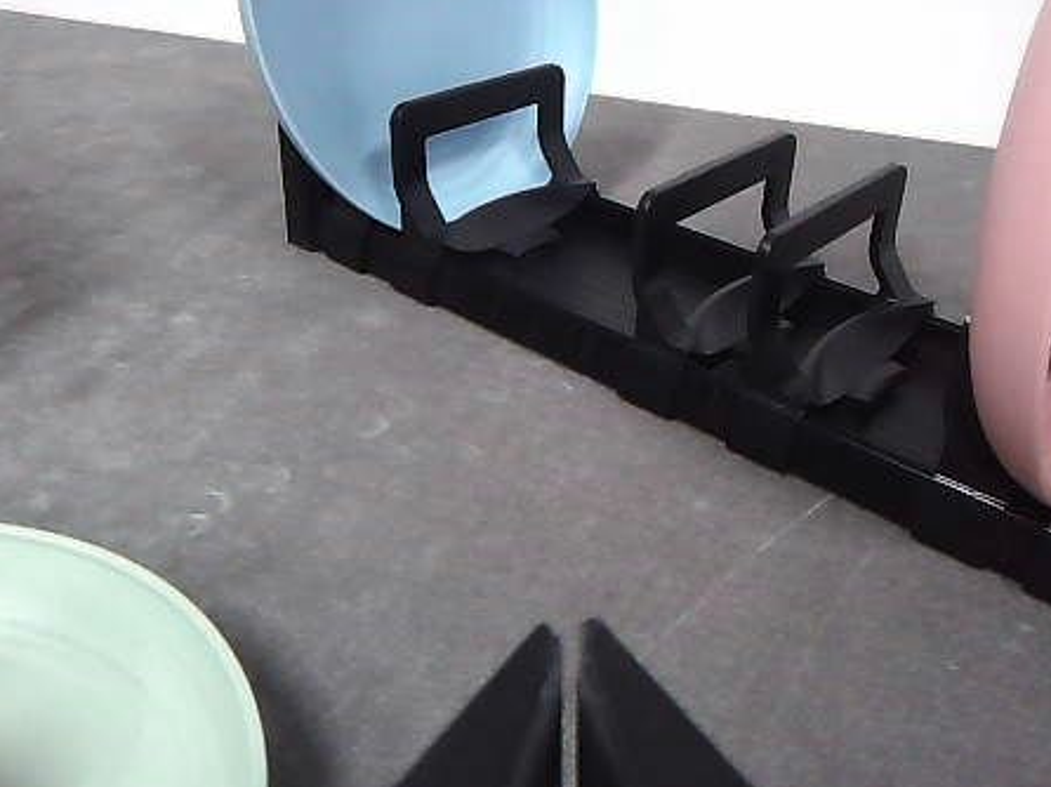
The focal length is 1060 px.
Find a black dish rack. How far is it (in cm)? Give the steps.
Pixel: (830, 382)
Edges: (738, 451), (871, 175)
Size in pixels = sqrt((871 - 738)^2 + (451 - 175)^2) = 306 px
Actual size ≈ 11.4 cm
Distance = focal length * actual size / size in pixels = 1060 * 11.4 / 306 = 39.5 cm
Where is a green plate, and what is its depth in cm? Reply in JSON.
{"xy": [76, 708], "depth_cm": 25.4}
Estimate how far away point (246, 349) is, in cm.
40.9
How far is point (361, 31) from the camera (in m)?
0.454
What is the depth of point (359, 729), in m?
0.262
